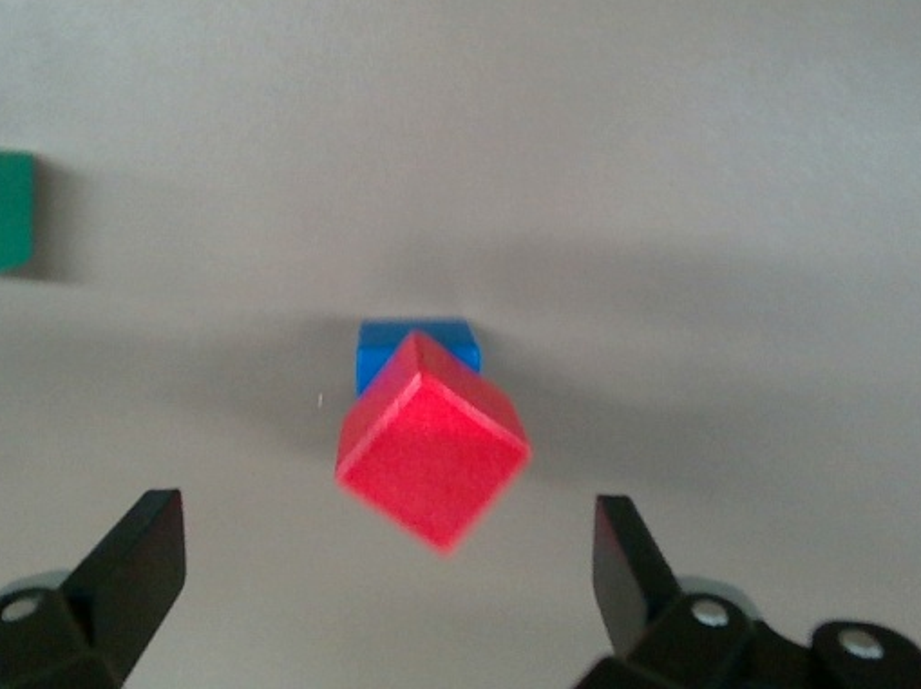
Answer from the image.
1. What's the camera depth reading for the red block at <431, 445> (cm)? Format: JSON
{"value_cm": 23.6}
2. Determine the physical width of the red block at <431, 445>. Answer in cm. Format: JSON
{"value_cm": 6.0}
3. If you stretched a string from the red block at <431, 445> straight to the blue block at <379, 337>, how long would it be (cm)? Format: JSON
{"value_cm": 7.2}
